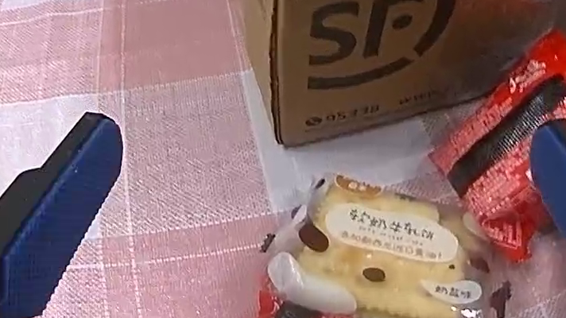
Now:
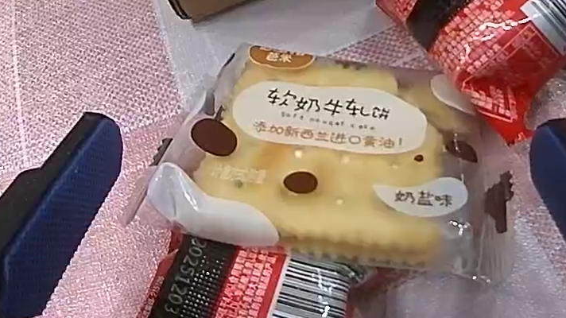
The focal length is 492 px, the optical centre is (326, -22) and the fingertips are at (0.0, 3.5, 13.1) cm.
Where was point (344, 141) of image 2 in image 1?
[402, 250]
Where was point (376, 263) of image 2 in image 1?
out of view
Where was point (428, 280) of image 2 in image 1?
out of view
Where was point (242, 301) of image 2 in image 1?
out of view
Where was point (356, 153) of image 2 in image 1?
[408, 259]
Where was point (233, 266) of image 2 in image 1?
out of view
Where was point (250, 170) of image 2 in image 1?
[338, 263]
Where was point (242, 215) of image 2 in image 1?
[333, 292]
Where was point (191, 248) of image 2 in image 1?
[286, 311]
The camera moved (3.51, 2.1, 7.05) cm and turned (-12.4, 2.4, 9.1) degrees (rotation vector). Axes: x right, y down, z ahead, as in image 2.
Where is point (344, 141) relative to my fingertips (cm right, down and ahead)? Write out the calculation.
In image 1: (402, 250)
Lens distortion: too large to triangulate
Depth by eye ≈ 14.6 cm
Right of the camera ≈ 0.6 cm
Down from the camera ≈ 5.0 cm
Offset = (right, down, depth) - fingertips = (0.6, 5.0, 14.6) - (0.0, 3.5, 13.1) = (0.6, 1.5, 1.5) cm
Between the fingers? no
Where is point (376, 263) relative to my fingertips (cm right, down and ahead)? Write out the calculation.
In image 1: out of view, so can't triangulate
Depth by eye ≈ 12.2 cm
Right of the camera ≈ 1.4 cm
Down from the camera ≈ 8.1 cm
Offset = (right, down, depth) - fingertips = (1.4, 8.1, 12.2) - (0.0, 3.5, 13.1) = (1.4, 4.6, -0.9) cm
Between the fingers? no
